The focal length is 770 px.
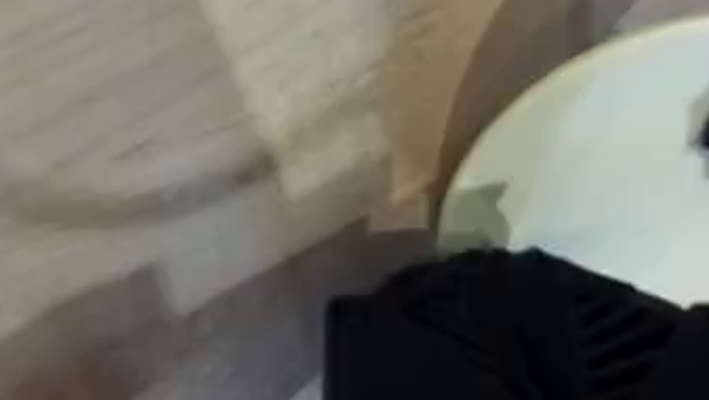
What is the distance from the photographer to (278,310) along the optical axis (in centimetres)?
16.3

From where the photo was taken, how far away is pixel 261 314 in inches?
6.26

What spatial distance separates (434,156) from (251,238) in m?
0.06

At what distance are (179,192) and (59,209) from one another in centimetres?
2.2

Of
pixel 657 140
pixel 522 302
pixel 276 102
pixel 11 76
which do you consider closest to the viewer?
pixel 11 76

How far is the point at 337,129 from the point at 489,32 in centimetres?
5.2

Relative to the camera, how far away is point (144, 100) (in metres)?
0.12

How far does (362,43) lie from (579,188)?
76 millimetres

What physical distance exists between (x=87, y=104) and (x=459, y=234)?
109mm

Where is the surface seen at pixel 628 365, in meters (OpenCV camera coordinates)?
(0.053, 0.032, 0.153)

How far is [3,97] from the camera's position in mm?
100

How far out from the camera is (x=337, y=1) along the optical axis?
0.466ft

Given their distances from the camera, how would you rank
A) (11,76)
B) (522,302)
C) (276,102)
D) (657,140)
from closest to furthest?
1. (11,76)
2. (276,102)
3. (522,302)
4. (657,140)

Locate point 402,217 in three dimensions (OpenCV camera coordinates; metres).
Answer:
(0.011, 0.004, 0.186)

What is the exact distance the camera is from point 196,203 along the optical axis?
0.13 meters

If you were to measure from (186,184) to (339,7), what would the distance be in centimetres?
4.4

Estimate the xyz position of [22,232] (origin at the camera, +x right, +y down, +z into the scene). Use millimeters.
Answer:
(-49, 5, 109)

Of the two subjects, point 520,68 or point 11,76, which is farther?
point 520,68

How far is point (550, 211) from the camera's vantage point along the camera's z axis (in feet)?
0.65

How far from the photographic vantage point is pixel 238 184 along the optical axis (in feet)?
0.46

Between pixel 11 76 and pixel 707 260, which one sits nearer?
pixel 11 76

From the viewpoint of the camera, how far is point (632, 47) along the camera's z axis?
0.587 ft
